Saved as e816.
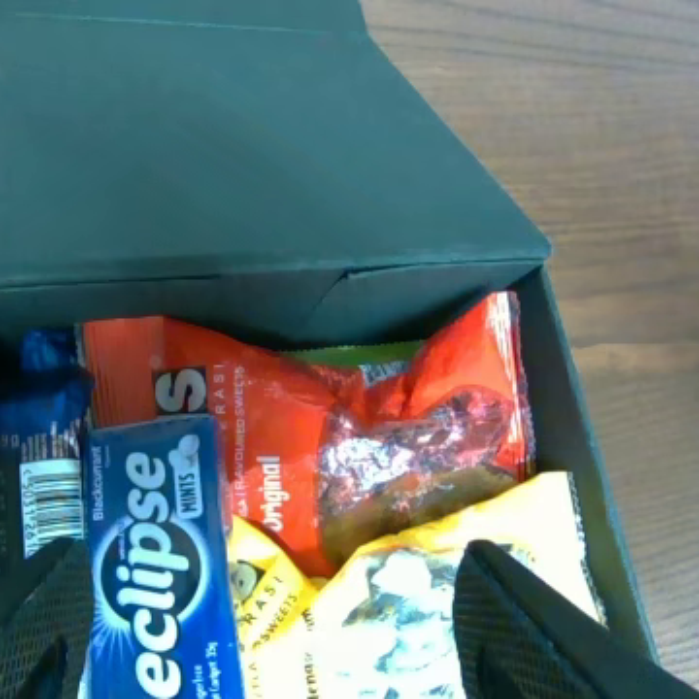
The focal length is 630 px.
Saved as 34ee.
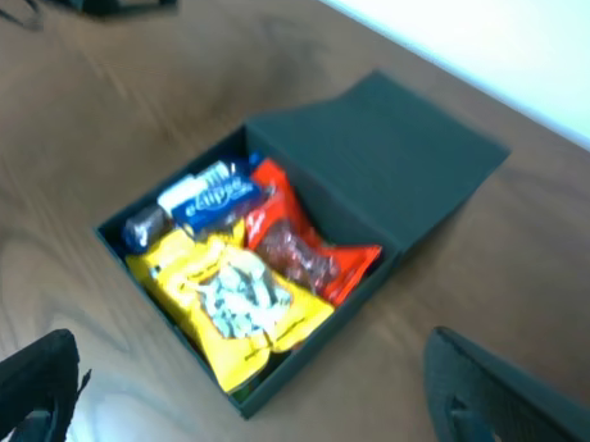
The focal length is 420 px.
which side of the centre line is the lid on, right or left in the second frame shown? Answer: Right.
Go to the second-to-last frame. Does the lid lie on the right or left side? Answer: Left.
